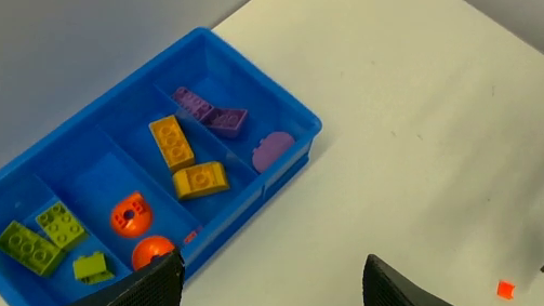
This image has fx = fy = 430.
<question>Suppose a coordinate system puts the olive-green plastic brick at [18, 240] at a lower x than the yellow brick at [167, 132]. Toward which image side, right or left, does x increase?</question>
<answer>Right</answer>
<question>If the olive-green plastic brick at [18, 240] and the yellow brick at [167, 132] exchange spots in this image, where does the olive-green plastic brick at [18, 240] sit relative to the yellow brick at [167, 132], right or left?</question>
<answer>Right</answer>
